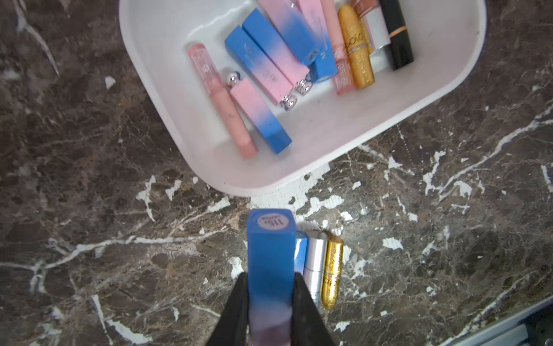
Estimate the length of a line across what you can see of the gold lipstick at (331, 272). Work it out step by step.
True size ≈ 7.5 cm
Edges: (328, 309), (336, 236)
Size in pixels = √((336 − 328)² + (309 − 236)²) = 73 px
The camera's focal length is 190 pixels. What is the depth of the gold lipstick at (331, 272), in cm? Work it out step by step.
Depth = focal length × true size ÷ size in pixels = 190 × 7.5 ÷ 73 = 19.5 cm
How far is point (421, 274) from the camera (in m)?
0.24
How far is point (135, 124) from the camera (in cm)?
18.8
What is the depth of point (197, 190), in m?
0.20
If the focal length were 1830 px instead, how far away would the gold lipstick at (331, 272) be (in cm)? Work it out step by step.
Depth = focal length × true size ÷ size in pixels = 1830 × 7.5 ÷ 73 = 188.0 cm
